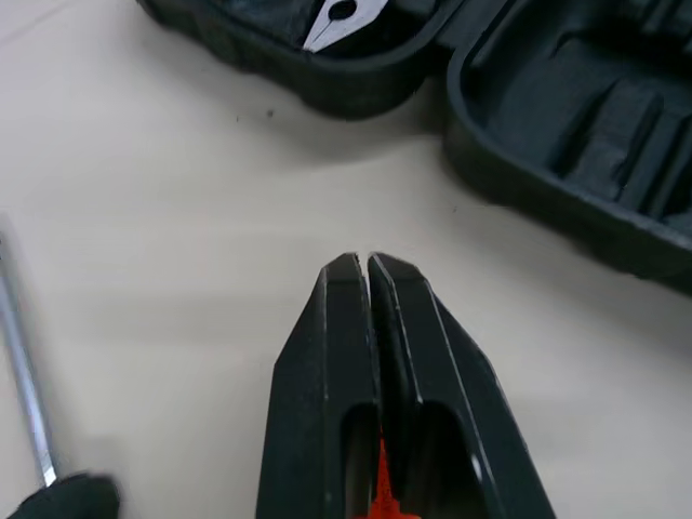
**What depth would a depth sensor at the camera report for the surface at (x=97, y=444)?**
0.122 meters from the camera.

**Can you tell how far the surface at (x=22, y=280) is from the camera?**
The camera is 0.152 meters from the surface at (x=22, y=280).

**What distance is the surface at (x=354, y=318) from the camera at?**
0.066 meters or so.

